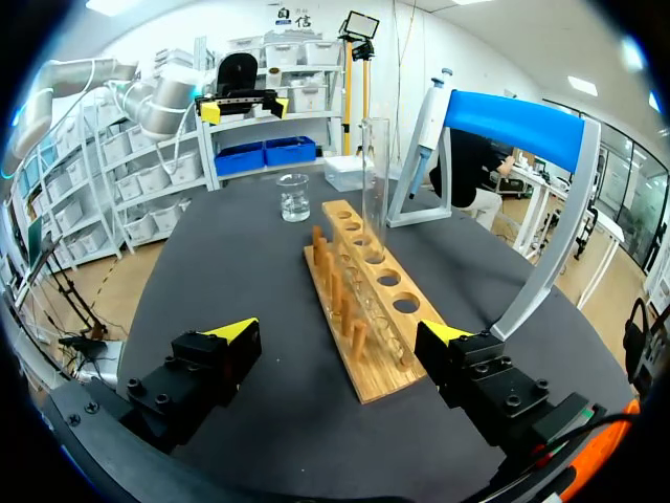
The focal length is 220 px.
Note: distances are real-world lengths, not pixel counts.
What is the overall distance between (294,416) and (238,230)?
1.199ft

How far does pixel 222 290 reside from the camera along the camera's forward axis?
0.282m

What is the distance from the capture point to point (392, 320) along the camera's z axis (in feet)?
0.490

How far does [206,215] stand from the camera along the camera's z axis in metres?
0.484

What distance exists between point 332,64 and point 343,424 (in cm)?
204.0

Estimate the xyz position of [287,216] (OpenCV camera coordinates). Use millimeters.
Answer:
(-105, -57, 436)

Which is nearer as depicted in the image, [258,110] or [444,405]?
[444,405]

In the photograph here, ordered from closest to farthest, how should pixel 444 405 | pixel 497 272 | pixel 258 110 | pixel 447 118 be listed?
pixel 444 405 < pixel 447 118 < pixel 497 272 < pixel 258 110

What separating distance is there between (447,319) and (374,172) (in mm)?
198

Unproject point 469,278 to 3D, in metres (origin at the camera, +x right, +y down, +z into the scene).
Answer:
(0.199, 0.051, 0.294)

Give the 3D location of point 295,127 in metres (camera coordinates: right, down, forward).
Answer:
(-0.453, -1.220, 2.043)

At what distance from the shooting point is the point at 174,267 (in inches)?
12.60

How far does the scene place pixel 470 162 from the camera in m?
1.267

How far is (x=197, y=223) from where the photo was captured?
453mm

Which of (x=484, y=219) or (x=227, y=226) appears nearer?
(x=227, y=226)

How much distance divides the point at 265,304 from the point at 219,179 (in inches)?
68.46

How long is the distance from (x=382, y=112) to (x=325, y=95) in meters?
0.951

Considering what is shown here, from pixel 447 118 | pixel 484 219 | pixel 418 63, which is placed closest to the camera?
pixel 447 118

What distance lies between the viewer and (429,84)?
2.107 meters

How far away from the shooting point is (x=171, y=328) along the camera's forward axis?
217 mm

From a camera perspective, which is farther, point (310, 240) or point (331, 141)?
point (331, 141)

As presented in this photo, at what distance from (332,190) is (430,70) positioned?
9.140 feet

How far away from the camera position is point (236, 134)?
187.0cm
